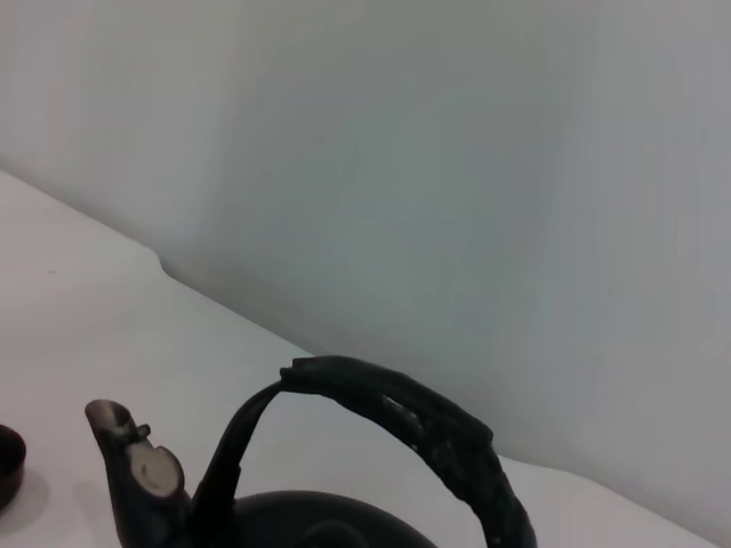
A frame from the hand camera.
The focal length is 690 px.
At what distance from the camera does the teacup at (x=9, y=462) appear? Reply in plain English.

I'd estimate 12.6 in.

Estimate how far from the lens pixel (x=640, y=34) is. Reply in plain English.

13.8 in.

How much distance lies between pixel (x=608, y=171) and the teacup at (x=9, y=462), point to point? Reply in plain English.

About 13.0 in, straight-line.

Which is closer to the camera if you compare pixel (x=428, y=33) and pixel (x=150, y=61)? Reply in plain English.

Should be pixel (x=428, y=33).

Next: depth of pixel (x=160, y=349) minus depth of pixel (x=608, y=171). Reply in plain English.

By about 3.6 in.

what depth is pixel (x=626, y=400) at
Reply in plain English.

15.6 in, roughly.

